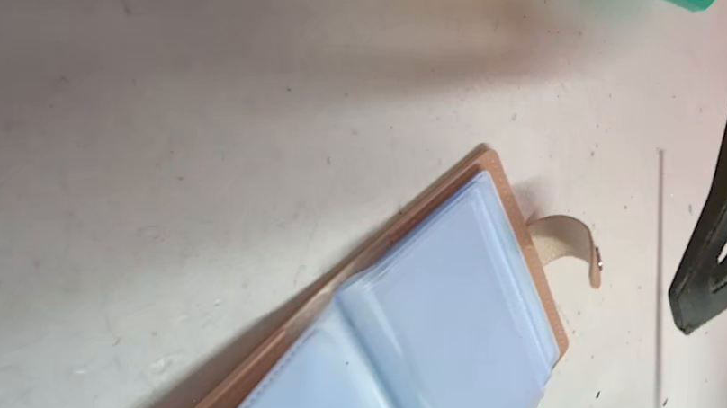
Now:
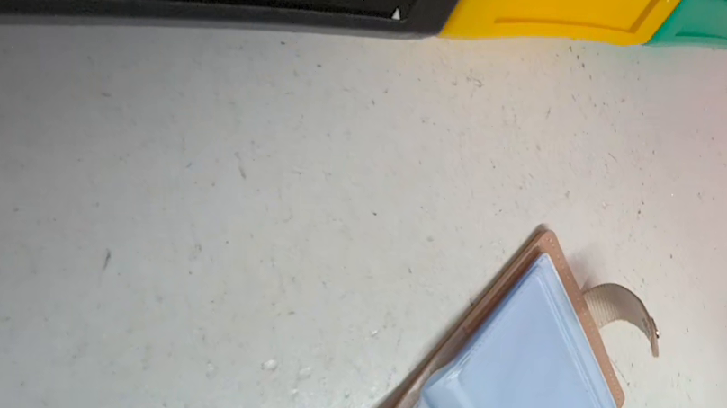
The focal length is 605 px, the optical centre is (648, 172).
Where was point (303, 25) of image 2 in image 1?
out of view
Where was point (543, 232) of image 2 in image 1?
[485, 151]
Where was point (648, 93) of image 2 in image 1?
[606, 33]
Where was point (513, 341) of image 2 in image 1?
[443, 257]
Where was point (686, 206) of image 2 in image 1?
[643, 158]
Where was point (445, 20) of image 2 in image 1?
out of view
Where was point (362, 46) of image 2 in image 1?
out of view
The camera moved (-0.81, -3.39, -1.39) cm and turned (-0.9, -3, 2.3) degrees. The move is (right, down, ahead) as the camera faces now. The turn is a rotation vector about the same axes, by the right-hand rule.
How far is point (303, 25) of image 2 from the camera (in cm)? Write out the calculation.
Same point in image 1: out of view, so can't triangulate
Depth by eye ≈ 14.8 cm
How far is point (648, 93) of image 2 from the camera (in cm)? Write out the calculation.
Same point in image 1: (606, 33)
Lens distortion: small, but non-square pixels can throw off triangulation
Depth by eye ≈ 34.4 cm
